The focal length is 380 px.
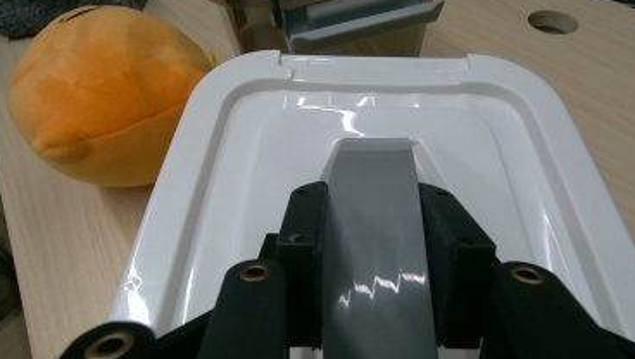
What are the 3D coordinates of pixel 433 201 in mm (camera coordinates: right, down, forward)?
(27, 5, 86)

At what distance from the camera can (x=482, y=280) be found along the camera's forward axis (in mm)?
68

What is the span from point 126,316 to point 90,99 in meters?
0.165

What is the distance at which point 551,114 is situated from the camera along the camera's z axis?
157 millimetres

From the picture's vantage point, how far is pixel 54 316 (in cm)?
22.8

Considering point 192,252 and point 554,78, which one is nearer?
point 192,252

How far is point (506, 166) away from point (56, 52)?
0.258 metres

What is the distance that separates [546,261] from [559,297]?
0.208ft

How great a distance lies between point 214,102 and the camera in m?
0.161

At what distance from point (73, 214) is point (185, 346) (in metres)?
0.263

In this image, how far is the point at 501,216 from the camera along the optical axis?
0.128 metres

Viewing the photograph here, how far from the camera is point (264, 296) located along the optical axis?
62mm

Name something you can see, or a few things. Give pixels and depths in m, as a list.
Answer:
- white lid (225, 151): 0.148 m

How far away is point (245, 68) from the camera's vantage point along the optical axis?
0.173 metres

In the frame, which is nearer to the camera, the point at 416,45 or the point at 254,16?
the point at 254,16

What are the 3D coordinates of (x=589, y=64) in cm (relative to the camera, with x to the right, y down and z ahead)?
(25.4, -10.7, 34.0)

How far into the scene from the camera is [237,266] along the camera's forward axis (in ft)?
0.227

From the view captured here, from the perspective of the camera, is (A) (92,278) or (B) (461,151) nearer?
(B) (461,151)
